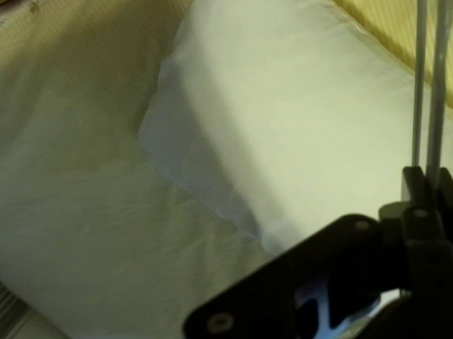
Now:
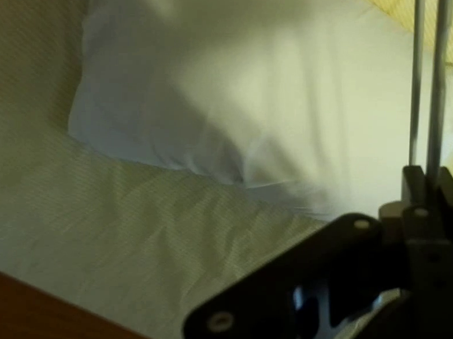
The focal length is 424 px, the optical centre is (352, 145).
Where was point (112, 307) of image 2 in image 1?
[146, 288]
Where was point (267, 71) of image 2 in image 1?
[305, 161]
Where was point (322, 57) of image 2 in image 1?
[369, 161]
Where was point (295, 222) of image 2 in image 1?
hidden
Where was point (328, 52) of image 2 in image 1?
[377, 158]
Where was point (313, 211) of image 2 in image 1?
hidden
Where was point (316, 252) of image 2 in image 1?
on the gripper
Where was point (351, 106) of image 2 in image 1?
hidden
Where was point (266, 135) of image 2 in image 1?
[287, 220]
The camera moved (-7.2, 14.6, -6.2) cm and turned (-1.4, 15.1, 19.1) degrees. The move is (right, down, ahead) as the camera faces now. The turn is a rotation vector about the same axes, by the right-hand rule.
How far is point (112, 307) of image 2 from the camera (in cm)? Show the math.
Same point in image 1: (146, 288)
Lens distortion: small
Without the rotation = (146, 288) rotated by (1.4, -15.1, -19.1) degrees = (61, 388)
Parallax in y = 388 − 307 = 81 px
Pixels from centre = 388 − 145 = 243 px
Depth = (focal length × move down − pixels from centre × move ahead) / parallax = (424 × 14.6 − 243 × (-6.2)) / 81 = (6190.4 − (-1506.6)) / 81 = 7697 / 81 = 95.0 cm
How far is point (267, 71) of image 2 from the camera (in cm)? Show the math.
Same point in image 1: (305, 161)
Lens distortion: small
Without the rotation = (305, 161) rotated by (1.4, -15.1, -19.1) degrees = (195, 186)
Parallax in y = 186 − 71 = 115 px
Pixels from centre = 186 − 145 = 41 px
Depth = (focal length × move down − pixels from centre × move ahead) / parallax = (424 × 14.6 − 41 × (-6.2)) / 115 = (6190.4 − (-254.2)) / 115 = 6444.6 / 115 = 56.0 cm
